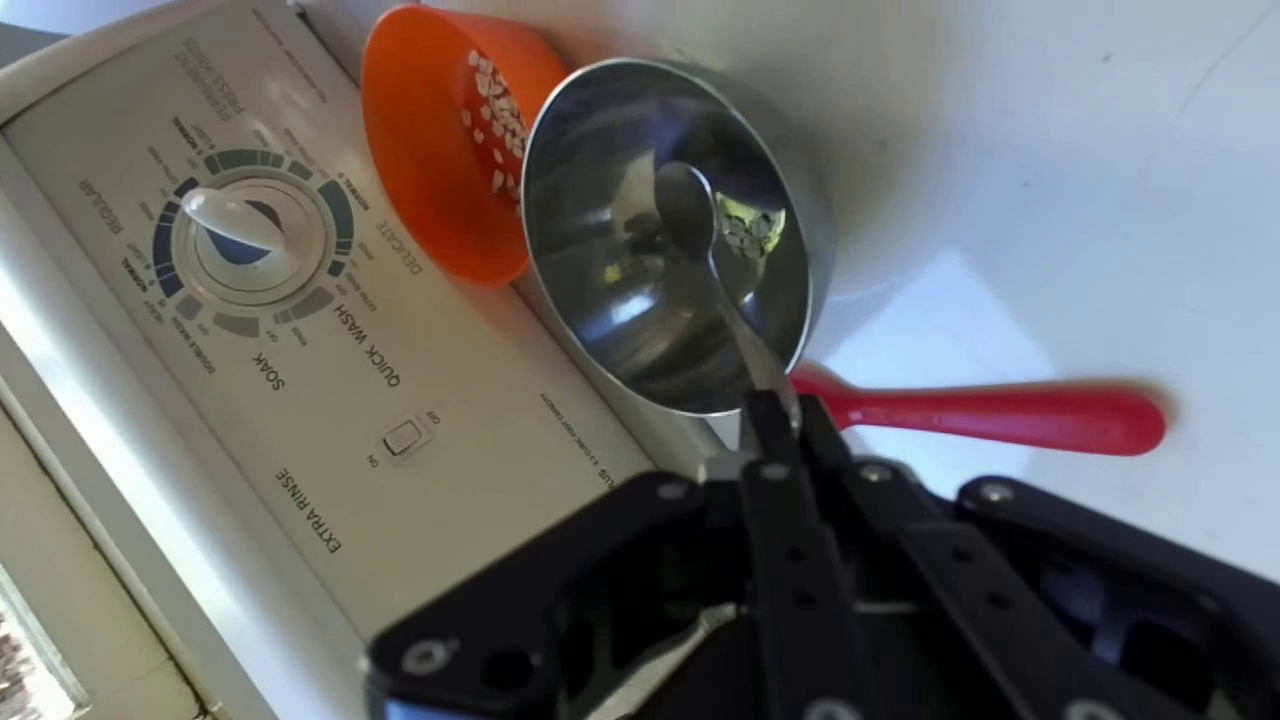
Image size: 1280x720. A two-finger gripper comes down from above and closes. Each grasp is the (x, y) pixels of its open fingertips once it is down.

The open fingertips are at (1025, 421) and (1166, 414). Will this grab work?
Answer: No

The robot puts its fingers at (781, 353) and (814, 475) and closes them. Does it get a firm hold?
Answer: No

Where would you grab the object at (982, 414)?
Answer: [[975, 358], [985, 458]]

